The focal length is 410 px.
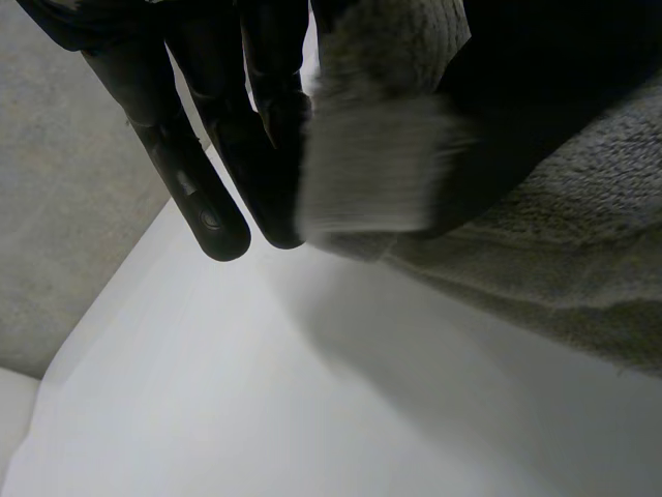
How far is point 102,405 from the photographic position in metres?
0.311

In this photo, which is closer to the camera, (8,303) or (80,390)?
(80,390)

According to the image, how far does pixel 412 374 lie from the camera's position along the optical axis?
0.132m

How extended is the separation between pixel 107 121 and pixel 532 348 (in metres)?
0.571

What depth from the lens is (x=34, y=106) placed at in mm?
482

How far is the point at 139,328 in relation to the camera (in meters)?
0.350

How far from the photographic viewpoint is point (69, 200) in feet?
1.719

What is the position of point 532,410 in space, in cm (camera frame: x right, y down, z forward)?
(5.1, 4.0, 10.2)

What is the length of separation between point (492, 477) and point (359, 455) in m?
0.044

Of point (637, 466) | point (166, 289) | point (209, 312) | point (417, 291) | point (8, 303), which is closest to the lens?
point (637, 466)

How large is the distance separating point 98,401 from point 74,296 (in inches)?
11.64

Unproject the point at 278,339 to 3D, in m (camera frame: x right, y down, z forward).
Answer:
(-0.025, 0.042, 0.194)

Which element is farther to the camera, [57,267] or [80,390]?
[57,267]

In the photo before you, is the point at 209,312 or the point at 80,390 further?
the point at 80,390

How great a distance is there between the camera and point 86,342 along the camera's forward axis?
1.525ft

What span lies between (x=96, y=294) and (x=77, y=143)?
206mm

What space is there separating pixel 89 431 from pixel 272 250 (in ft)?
0.673

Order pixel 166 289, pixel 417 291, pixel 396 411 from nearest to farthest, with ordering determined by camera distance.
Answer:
pixel 396 411 < pixel 417 291 < pixel 166 289

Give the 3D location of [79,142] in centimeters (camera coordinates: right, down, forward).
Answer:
(-32.2, -14.0, 51.2)

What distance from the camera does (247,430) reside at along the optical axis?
173mm

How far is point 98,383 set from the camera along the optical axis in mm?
346

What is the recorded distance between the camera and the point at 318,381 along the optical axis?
16.0cm

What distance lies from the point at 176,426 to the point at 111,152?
1.442 feet
